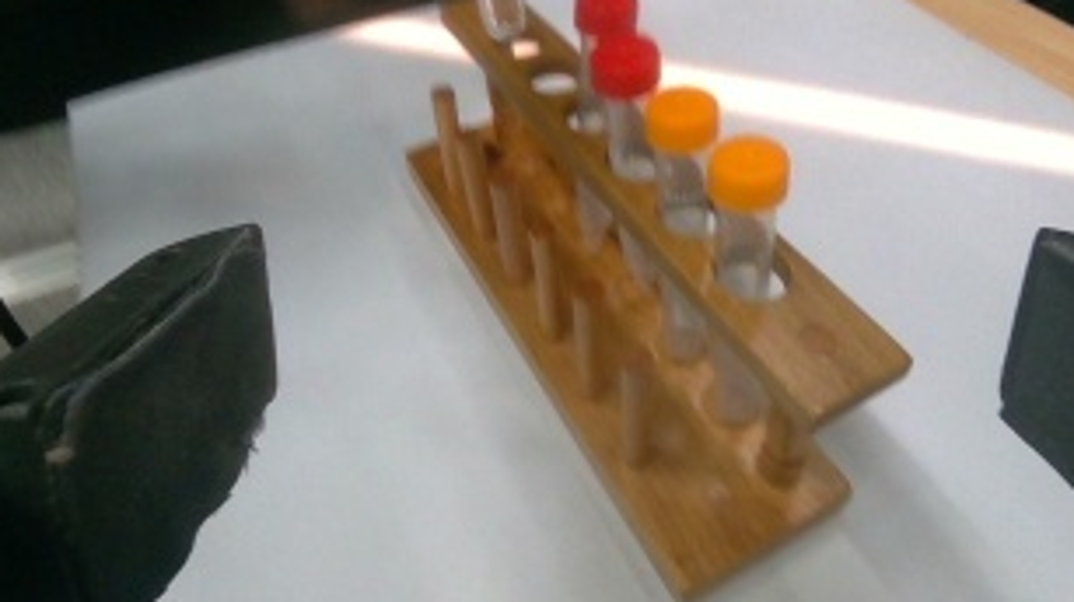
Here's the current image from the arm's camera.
> Should a planner that only sees the right half of the picture be able to grasp the wooden rack seen at [715, 484]?
yes
> Suppose a robot must pull the wooden rack seen at [715, 484], not push it, so it lines up with the image centre. Which side of the wooden rack seen at [715, 484] should the gripper hold, left or right?
left
